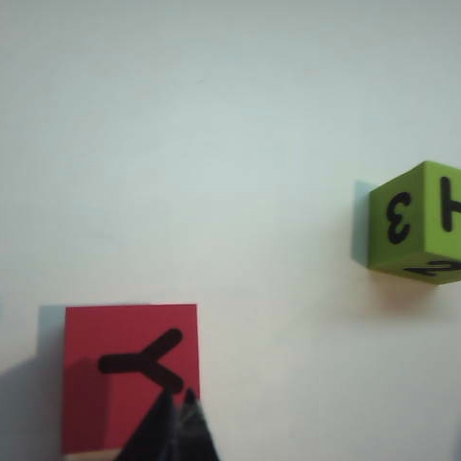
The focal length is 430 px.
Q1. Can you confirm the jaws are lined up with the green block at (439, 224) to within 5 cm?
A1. No

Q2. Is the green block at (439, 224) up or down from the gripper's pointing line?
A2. Down

